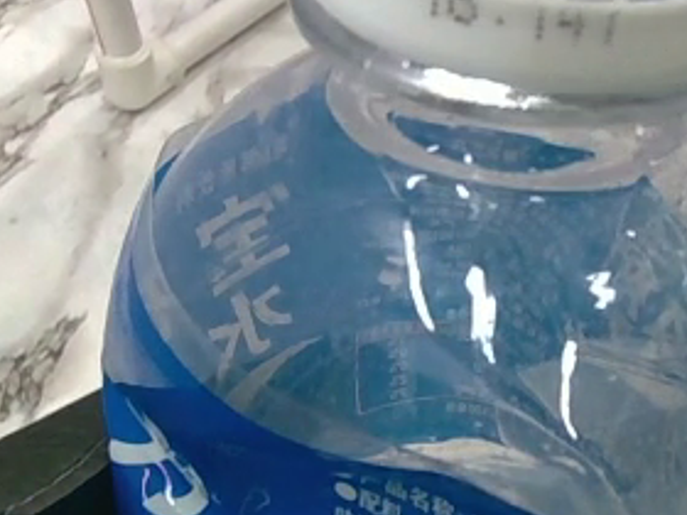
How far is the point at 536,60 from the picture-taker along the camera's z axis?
71mm

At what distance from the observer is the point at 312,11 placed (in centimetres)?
7.7

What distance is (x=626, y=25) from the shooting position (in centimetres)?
6.9

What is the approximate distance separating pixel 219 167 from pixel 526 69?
2.8cm

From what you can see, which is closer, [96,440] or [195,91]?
[96,440]

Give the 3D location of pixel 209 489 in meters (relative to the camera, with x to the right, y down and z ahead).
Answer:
(-0.009, 0.017, 0.072)

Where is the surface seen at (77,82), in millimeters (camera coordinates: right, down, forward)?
(-174, -117, 659)

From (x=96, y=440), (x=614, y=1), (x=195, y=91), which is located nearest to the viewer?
(x=614, y=1)

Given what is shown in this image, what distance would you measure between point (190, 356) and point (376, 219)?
18 mm

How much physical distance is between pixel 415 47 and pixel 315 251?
0.017 m

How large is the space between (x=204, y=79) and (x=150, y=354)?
60.1 centimetres

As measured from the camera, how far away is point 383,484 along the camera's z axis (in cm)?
6.5

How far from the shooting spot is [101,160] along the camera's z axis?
62.2 cm

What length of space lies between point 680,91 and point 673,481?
0.030 m

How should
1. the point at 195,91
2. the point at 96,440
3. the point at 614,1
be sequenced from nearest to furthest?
the point at 614,1 → the point at 96,440 → the point at 195,91

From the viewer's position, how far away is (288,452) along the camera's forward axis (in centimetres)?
6.9

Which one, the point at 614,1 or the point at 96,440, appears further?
the point at 96,440

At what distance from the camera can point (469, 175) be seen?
75mm

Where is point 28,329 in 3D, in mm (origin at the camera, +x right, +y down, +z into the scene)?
(-170, 39, 555)

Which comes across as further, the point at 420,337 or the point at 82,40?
the point at 82,40

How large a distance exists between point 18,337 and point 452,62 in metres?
0.516

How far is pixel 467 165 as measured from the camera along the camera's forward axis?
7.5 centimetres

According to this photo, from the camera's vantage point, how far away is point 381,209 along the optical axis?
0.075 m
